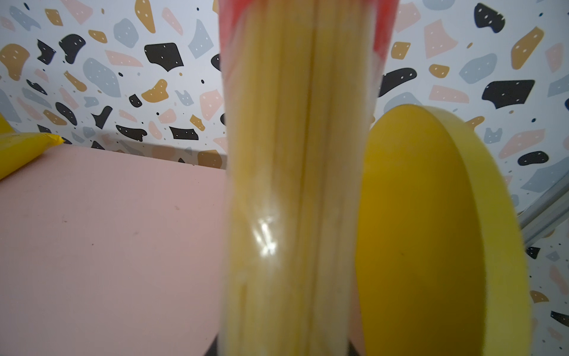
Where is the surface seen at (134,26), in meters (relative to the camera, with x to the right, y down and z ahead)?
(-0.218, -0.207, 0.283)

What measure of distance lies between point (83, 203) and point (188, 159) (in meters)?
0.217

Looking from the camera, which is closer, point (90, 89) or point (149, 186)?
point (149, 186)

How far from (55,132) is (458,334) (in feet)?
2.135

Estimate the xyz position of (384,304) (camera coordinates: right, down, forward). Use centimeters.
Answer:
(5.8, 7.0, 11.9)

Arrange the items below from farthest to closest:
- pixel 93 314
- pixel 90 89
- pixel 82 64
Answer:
pixel 90 89
pixel 82 64
pixel 93 314

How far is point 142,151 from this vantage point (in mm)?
414

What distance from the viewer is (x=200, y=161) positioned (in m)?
0.414

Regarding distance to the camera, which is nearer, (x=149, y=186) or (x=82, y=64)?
(x=149, y=186)

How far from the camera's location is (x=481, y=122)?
0.305 meters

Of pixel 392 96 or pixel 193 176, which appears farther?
pixel 392 96

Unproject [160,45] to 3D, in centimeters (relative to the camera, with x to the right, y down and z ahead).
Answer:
(-18.7, -18.7, 29.5)

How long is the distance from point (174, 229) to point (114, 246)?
4.9 centimetres

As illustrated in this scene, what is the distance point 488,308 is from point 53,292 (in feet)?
0.822

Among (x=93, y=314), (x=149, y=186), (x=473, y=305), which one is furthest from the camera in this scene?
(x=149, y=186)

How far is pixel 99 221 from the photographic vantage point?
0.193 m

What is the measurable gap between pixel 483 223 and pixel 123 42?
43.9 centimetres

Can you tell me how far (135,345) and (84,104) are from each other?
1.413 ft

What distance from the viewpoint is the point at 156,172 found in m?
0.252

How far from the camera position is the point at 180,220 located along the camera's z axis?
7.96 inches

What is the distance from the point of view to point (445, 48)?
26.0cm

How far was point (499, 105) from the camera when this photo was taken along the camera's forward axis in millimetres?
289

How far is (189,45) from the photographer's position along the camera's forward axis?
0.291 metres
